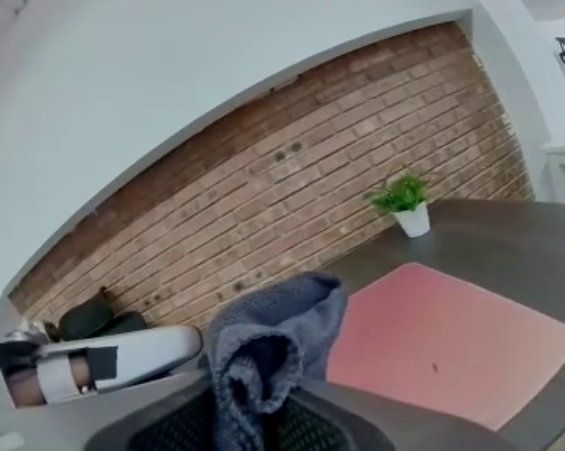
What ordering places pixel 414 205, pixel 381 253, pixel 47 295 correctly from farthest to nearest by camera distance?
pixel 47 295 > pixel 381 253 > pixel 414 205

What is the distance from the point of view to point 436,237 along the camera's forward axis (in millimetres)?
636

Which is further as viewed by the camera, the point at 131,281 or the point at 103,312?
the point at 131,281

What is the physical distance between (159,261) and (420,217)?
3.118ft

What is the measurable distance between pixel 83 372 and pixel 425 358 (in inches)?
16.19

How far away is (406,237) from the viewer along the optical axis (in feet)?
2.441

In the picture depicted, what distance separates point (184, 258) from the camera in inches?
34.16

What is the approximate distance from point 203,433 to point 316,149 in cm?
89.3

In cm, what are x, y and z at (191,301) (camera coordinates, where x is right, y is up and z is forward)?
(-37.2, -31.2, 87.9)

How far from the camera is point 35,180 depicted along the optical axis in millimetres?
655

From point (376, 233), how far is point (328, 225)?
0.196 m

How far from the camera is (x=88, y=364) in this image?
89 millimetres

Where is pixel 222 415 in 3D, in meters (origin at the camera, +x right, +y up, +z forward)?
(-0.022, -0.076, 0.074)

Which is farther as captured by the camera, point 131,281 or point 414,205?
point 131,281

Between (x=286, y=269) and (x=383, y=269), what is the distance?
37.1 cm

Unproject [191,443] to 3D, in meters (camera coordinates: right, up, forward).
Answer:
(-0.033, -0.084, 0.063)

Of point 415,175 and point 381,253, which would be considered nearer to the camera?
point 381,253

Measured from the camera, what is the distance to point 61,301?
2.767ft

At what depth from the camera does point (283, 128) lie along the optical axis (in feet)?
2.815

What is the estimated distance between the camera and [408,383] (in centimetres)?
27.7

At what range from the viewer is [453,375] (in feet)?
0.818

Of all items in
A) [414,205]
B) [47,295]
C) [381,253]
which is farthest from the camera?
[47,295]

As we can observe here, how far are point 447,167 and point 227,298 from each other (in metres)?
1.055
